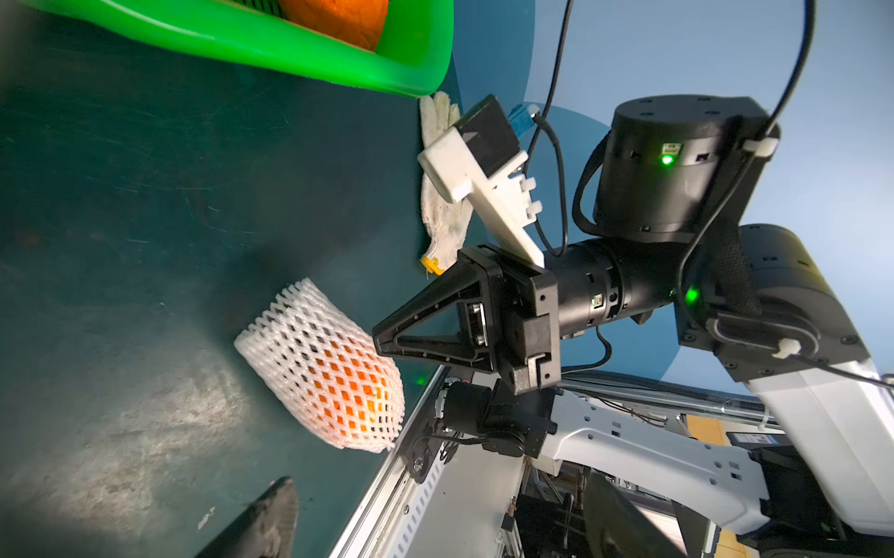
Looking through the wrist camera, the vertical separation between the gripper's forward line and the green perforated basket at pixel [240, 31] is 11.6 cm up.
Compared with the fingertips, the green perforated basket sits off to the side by 6.9 cm left.
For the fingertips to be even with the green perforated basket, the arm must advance 7.2 cm.
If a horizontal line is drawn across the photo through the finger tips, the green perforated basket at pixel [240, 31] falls above it.
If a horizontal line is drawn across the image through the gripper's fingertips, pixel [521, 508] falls below it.
